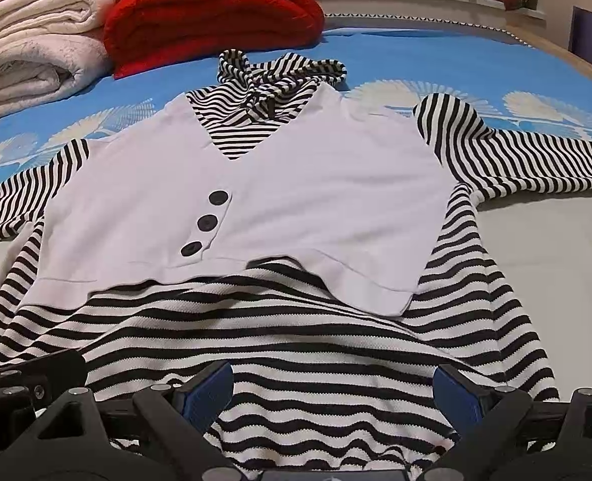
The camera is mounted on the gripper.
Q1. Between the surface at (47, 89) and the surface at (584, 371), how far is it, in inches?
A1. 49.5 inches

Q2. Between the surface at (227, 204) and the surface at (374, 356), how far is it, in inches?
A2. 9.0 inches

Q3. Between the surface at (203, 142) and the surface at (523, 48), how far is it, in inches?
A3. 44.4 inches

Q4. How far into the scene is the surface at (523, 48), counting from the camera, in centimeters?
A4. 98.1 centimeters

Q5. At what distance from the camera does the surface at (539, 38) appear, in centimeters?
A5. 103.8 centimeters

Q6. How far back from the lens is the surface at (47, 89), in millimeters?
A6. 843 millimeters

